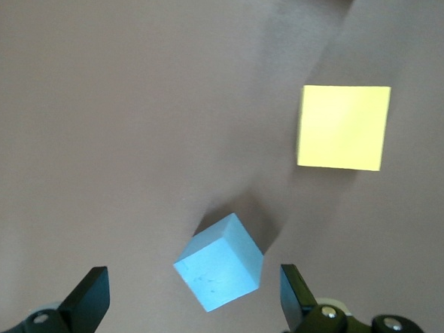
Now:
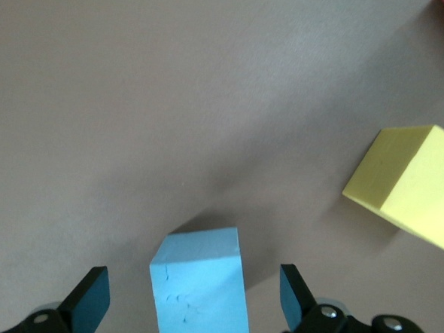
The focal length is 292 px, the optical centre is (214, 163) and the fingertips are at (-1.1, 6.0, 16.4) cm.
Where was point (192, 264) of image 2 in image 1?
[196, 254]
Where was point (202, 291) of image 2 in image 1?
[212, 268]
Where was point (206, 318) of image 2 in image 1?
[224, 285]
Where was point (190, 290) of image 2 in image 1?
[205, 270]
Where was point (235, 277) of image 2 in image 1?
[226, 252]
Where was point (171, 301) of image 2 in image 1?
[197, 282]
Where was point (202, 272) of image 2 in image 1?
[205, 257]
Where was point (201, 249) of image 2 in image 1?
[205, 240]
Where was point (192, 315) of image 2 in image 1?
[214, 286]
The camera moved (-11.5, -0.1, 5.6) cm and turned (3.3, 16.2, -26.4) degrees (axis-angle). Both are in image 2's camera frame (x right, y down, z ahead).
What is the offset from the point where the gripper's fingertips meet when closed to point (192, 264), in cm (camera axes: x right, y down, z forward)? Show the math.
In image 1: (196, 254)
Lens distortion: small
With the camera's turn undone = (196, 254) rotated by (-3.3, -16.2, 26.4) degrees = (63, 241)
Shift in x = 63 - 192 = -129 px
Pixels from centre = 63 - 214 = -151 px
Depth = (focal length × move right - pixels from centre × move ahead) / shift = (292 × (-11.5) - (-151) × 5.6) / (-129) = (-3358 - (-845.6)) / (-129) = -2512.4 / (-129) = 19.5 cm
Right of the camera = (x - centre x) × depth / focal length = (192 - 214) × 19.5 / 292 = -1.5 cm
Down from the camera = (y - centre y) × depth / focal length = (264 - 163) × 19.5 / 292 = 6.7 cm
From the fingertips = (right, down, depth) - fingertips = (-1.5, 6.7, 19.5) - (-1.1, 6.0, 16.4) = (-0.4, 0.7, 3.1) cm
Between the fingers? no
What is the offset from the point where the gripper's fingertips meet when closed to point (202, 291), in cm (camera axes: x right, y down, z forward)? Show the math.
In image 1: (212, 268)
Lens distortion: small
With the camera's turn undone = (212, 268) rotated by (-3.3, -16.2, 26.4) degrees = (73, 262)
Shift in x = 73 - 202 = -129 px
Pixels from centre = 73 - 214 = -141 px
Depth = (focal length × move right - pixels from centre × move ahead) / shift = (292 × (-11.5) - (-141) × 5.6) / (-129) = (-3358 - (-789.6)) / (-129) = -2568.4 / (-129) = 19.9 cm
Right of the camera = (x - centre x) × depth / focal length = (202 - 214) × 19.9 / 292 = -0.8 cm
Down from the camera = (y - centre y) × depth / focal length = (291 - 163) × 19.9 / 292 = 8.7 cm
From the fingertips = (right, down, depth) - fingertips = (-0.8, 8.7, 19.9) - (-1.1, 6.0, 16.4) = (0.3, 2.7, 3.5) cm
Between the fingers? no
